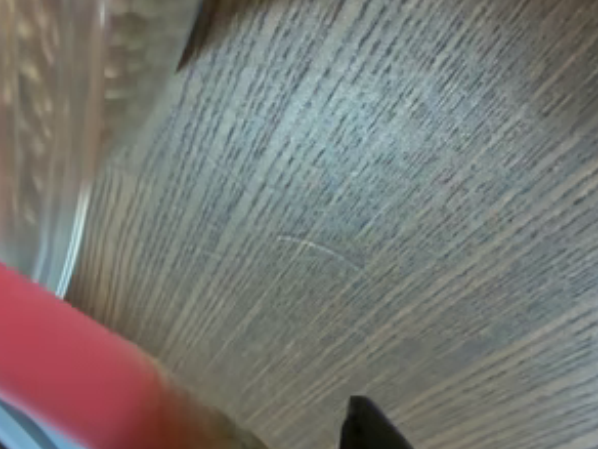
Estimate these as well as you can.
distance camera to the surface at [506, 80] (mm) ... 111
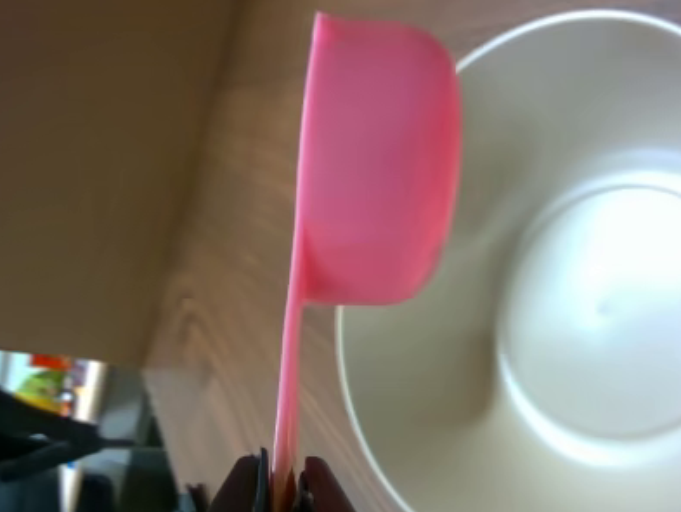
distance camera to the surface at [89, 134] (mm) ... 840
